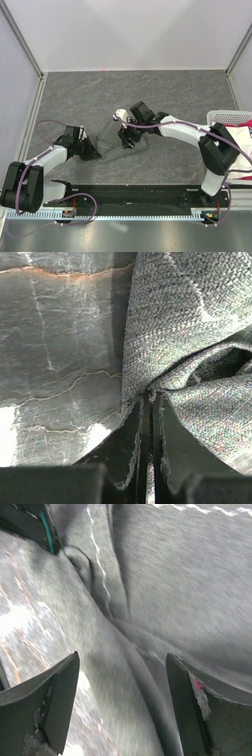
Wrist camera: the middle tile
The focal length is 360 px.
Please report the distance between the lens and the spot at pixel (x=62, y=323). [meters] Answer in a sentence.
From the lens, the spot at pixel (x=62, y=323) is about 0.112 m away.
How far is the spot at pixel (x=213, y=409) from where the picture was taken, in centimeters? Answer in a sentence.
The range from the camera to the spot at pixel (x=213, y=409) is 15.0 cm.
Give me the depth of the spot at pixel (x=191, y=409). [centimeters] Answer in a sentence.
The camera is separated from the spot at pixel (x=191, y=409) by 15.1 cm.
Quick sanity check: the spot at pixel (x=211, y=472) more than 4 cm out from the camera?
yes
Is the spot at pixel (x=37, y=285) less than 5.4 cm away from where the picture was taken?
no
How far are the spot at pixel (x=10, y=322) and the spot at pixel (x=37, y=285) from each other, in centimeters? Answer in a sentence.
The 3D distance between the spot at pixel (x=10, y=322) and the spot at pixel (x=37, y=285) comes to 1.3 cm.
